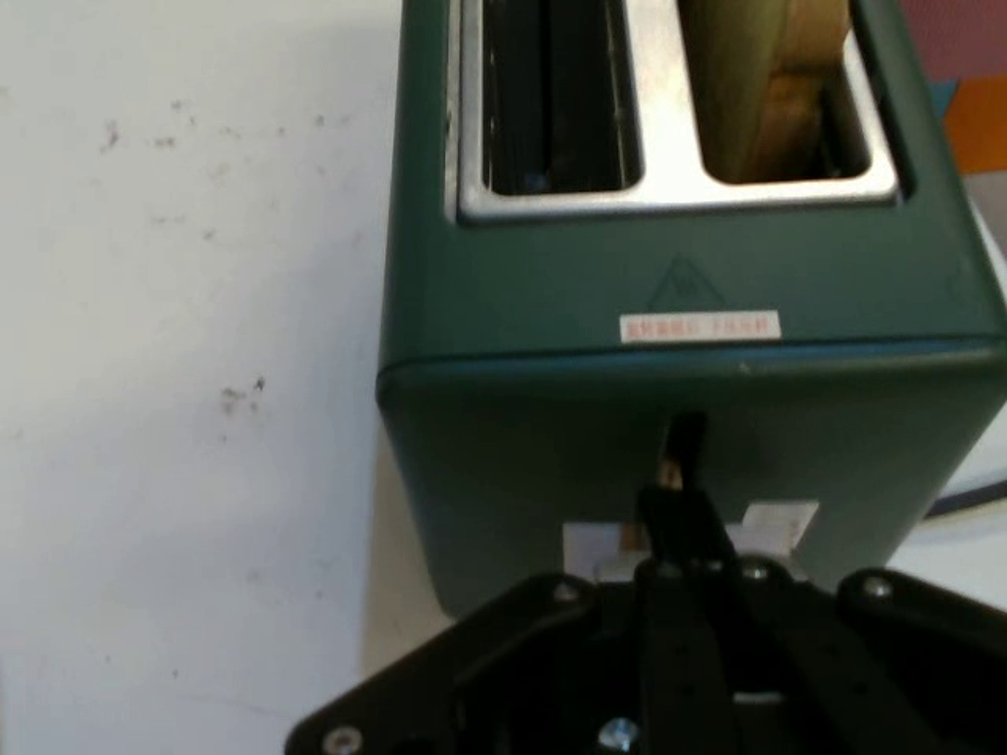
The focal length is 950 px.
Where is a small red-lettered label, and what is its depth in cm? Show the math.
Position in the image: (700, 329)
Edge pixels: (620, 330), (779, 324)
Size in pixels = √((779 − 620)² + (330 − 324)²) = 159 px
Actual size ≈ 3.0 cm
Distance from the camera = focal length × actual size / size in pixels = 950 × 3.0 / 159 = 17.9 cm
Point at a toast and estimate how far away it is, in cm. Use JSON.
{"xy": [779, 81], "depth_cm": 21.8}
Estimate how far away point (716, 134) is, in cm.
25.4
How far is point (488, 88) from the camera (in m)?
0.224
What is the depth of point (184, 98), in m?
0.455
